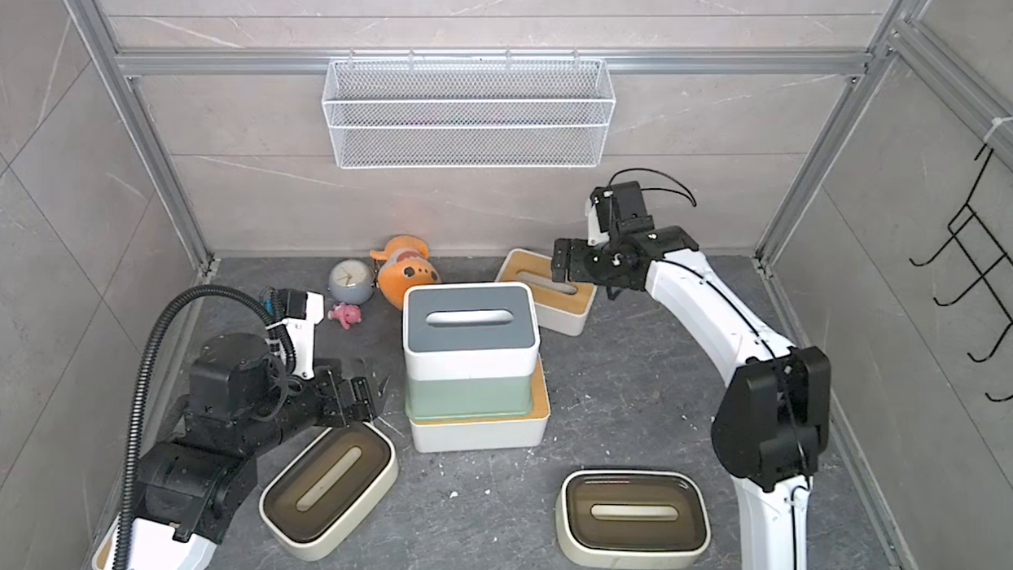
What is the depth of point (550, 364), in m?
1.066
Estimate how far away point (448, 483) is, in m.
0.923
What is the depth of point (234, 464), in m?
0.494
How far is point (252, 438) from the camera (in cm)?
53.5
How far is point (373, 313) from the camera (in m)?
1.109
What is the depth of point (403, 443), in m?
0.963
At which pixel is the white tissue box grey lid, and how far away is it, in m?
(473, 328), 0.799 m
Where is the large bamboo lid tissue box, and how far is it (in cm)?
(484, 432), 91.3 cm
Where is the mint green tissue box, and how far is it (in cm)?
(430, 398), 86.0 cm
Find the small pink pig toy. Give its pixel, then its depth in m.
(348, 315), 1.101 m
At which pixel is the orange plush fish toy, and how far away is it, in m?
(404, 263), 1.082 m
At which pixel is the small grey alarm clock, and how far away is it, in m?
(351, 280), 1.133 m
